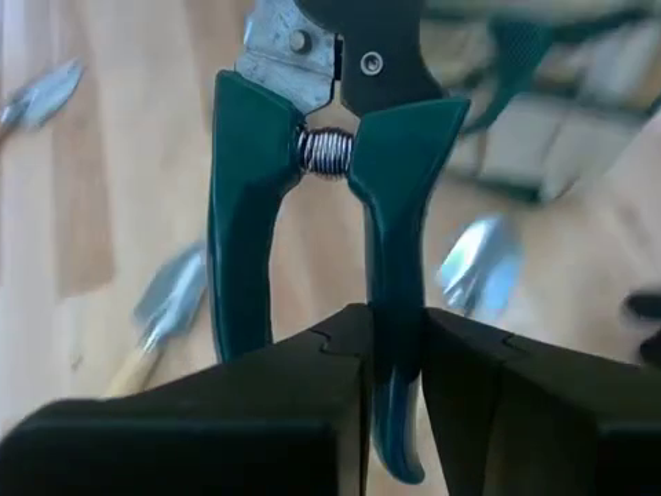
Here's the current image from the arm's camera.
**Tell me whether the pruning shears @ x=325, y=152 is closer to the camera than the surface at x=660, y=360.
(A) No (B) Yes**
(B) Yes

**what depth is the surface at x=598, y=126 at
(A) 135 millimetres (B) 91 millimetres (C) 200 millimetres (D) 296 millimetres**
(C) 200 millimetres

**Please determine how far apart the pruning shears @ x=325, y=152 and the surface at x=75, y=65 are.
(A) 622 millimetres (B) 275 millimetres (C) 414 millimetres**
(C) 414 millimetres

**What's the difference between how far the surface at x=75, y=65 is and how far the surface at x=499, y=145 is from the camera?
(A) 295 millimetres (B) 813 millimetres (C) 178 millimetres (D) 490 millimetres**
(C) 178 millimetres

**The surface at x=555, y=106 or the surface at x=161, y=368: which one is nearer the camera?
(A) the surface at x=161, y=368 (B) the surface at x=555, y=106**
(B) the surface at x=555, y=106

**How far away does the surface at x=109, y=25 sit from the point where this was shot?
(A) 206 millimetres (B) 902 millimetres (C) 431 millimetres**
(C) 431 millimetres

